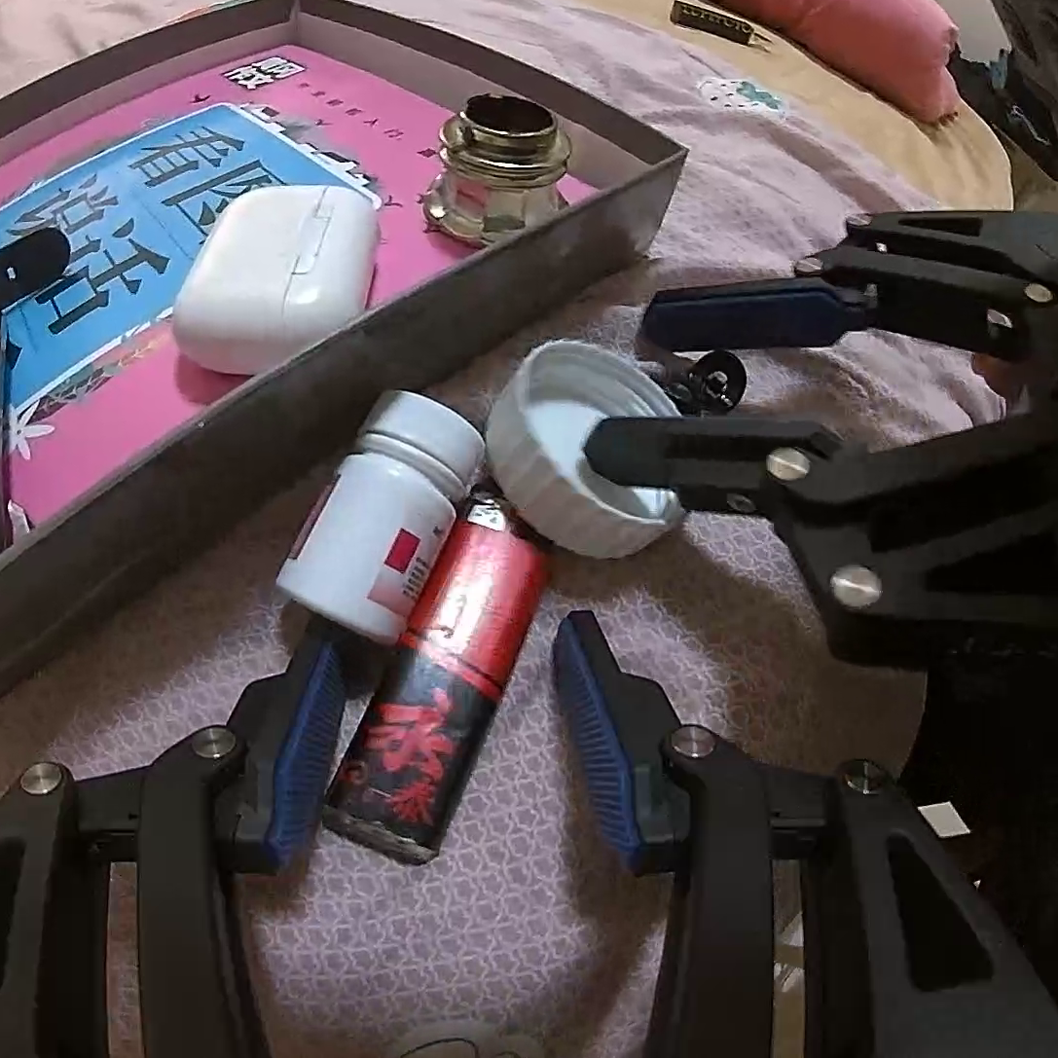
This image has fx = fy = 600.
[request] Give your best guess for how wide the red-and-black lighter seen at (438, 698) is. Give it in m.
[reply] 0.021 m.
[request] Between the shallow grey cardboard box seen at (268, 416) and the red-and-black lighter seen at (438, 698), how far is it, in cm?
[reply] 5.9 cm.
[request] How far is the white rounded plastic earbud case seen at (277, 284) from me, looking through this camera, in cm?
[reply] 11.7 cm.
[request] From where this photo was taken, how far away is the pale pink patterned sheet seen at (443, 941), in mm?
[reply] 82 mm.
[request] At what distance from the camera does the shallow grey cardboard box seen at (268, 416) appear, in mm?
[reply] 102 mm.
